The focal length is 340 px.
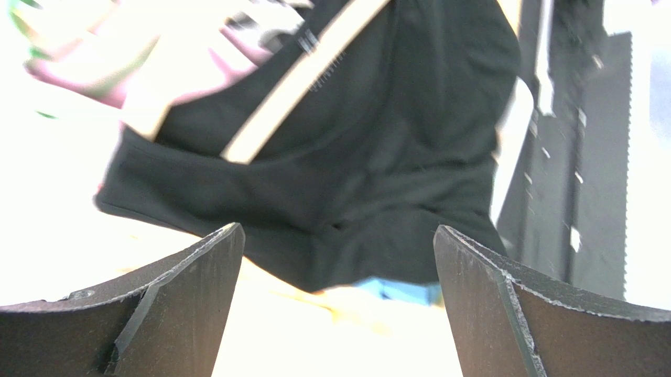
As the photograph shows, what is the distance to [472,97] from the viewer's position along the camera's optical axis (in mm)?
415

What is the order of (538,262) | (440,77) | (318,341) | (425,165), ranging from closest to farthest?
(440,77) → (425,165) → (538,262) → (318,341)

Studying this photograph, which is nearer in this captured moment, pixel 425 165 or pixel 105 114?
pixel 425 165

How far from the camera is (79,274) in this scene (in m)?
0.662

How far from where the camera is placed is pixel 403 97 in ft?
1.333

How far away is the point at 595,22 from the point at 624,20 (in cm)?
3.4

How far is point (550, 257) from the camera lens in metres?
0.451

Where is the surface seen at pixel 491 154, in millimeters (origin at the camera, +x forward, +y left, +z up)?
(420, -188, 47)

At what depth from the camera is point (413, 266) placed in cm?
40.4

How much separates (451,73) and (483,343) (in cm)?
36.5

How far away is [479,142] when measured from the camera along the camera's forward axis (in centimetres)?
42.3

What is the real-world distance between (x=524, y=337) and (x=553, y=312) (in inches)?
0.54

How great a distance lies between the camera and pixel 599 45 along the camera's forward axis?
49.3 cm

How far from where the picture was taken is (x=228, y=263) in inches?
5.10

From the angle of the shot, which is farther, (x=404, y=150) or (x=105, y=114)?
(x=105, y=114)

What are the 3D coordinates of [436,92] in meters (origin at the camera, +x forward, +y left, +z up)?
(0.398, -0.113, 0.116)

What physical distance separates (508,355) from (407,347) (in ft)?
1.540
